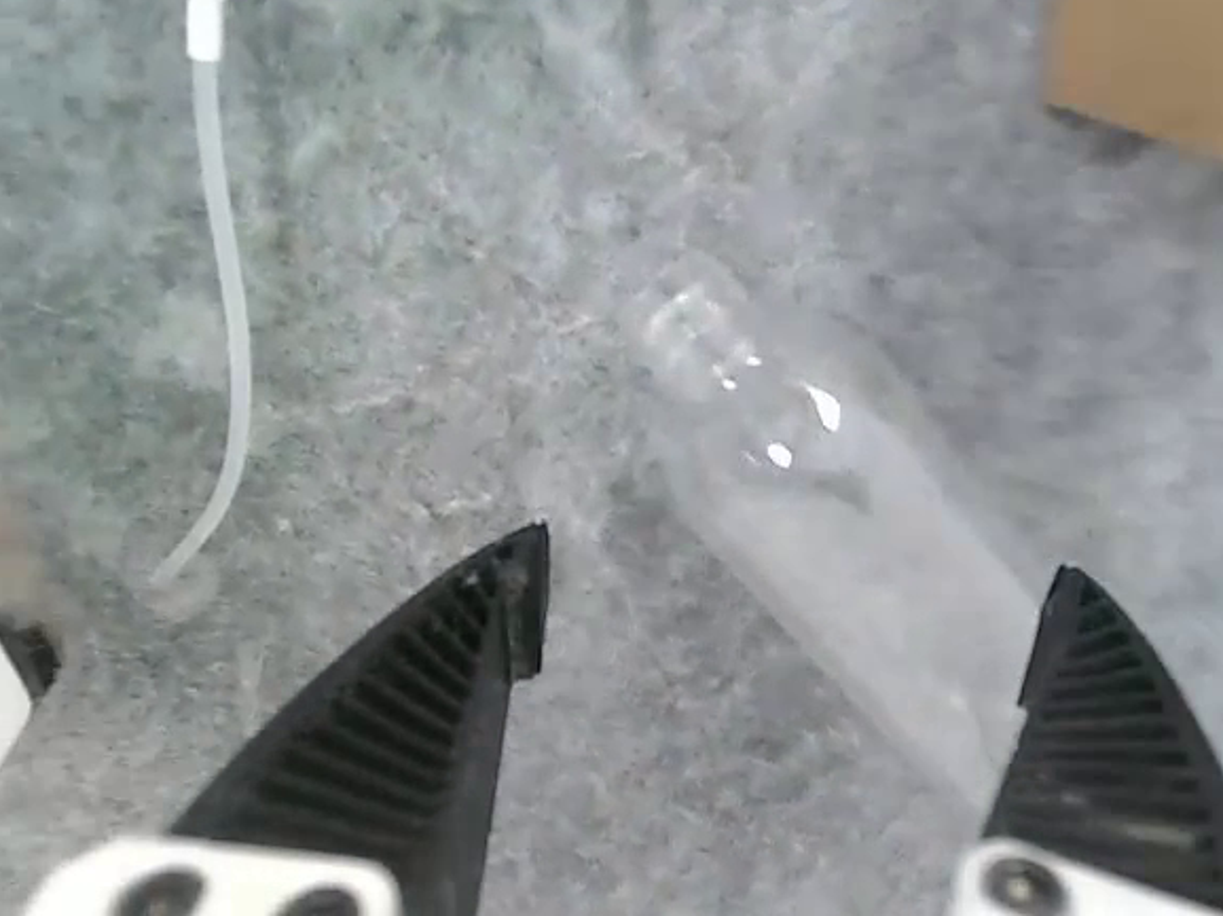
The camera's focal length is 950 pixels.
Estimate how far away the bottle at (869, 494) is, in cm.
18.4
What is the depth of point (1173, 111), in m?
0.124
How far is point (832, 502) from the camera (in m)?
0.184
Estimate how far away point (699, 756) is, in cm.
20.2
